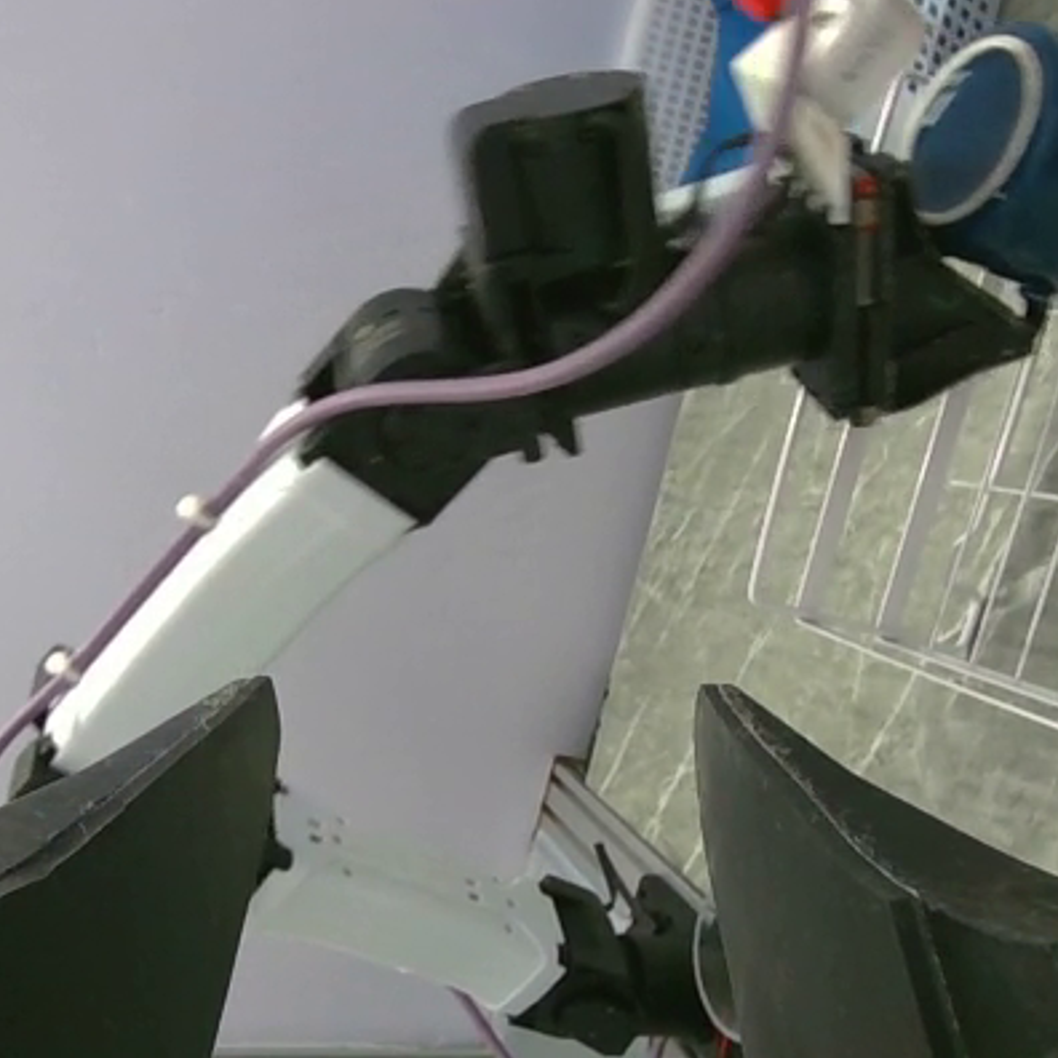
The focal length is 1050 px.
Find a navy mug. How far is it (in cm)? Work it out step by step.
Pixel: (1027, 137)
Edge pixels: (1026, 26), (1051, 295)
Size in pixels = sqrt((1051 - 1026)^2 + (295 - 26)^2) = 270 px
Physical size ≈ 9.9 cm
Depth = focal length * physical size / size in pixels = 1050 * 9.9 / 270 = 38.5 cm
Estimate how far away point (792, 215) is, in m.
0.387
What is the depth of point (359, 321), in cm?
41.0
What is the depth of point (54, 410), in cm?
76.0
